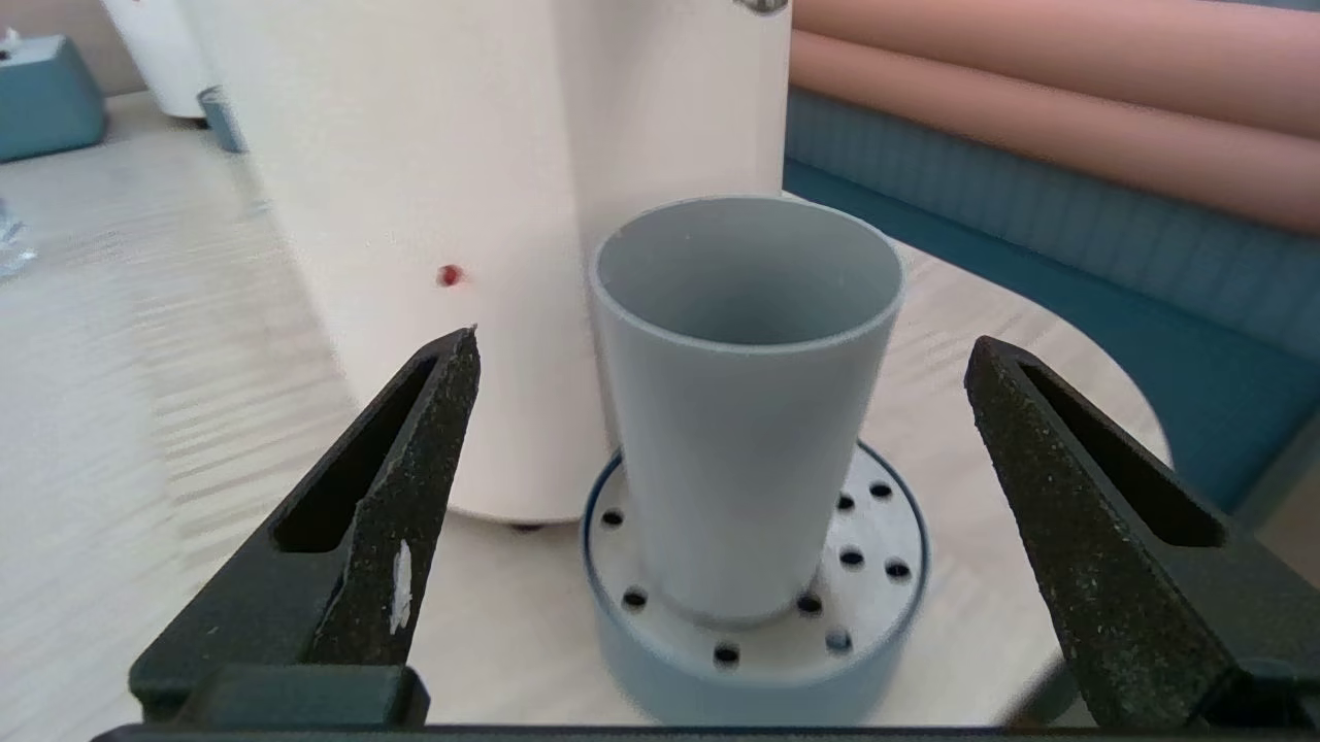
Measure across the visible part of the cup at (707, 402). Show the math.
Actual size ≈ 13.1 cm
Endpoints: (652, 581), (772, 197)
Size in the image = √((772 − 652)² + (581 − 197)²) = 402 px
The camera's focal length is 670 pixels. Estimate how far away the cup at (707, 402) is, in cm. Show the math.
Distance from the camera = focal length × actual size ÷ size in the image = 670 × 13.1 ÷ 402 = 21.8 cm
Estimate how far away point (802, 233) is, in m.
0.206
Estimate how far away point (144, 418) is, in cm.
39.8
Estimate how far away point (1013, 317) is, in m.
0.419
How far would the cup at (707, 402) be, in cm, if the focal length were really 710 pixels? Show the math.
Distance from the camera = focal length × actual size ÷ size in the image = 710 × 13.1 ÷ 402 = 23.1 cm
